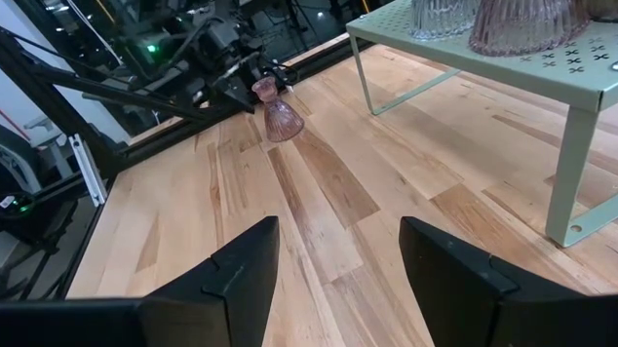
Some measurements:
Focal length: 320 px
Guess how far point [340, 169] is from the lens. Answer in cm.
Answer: 41.2
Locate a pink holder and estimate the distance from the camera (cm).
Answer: [277, 113], 52.3 centimeters
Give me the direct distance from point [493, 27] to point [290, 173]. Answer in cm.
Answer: 29.6
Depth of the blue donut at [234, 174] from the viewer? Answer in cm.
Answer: blue donut not visible
